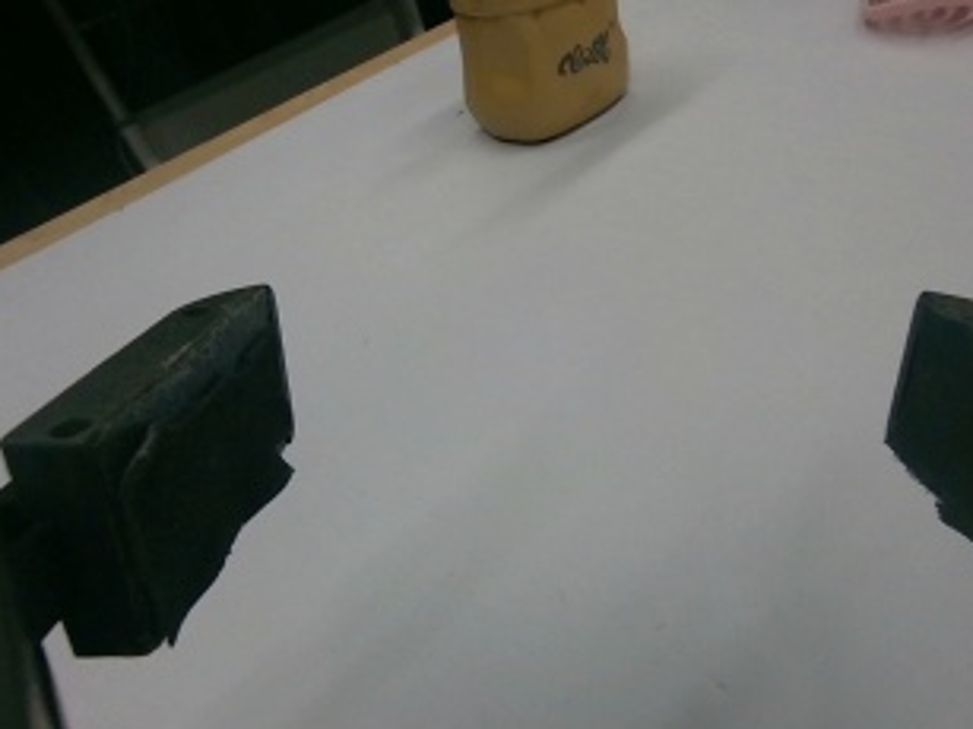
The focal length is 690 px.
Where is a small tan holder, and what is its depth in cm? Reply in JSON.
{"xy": [540, 26], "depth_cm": 30.0}
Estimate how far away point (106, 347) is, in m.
0.28
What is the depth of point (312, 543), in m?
0.18
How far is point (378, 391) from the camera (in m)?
0.23
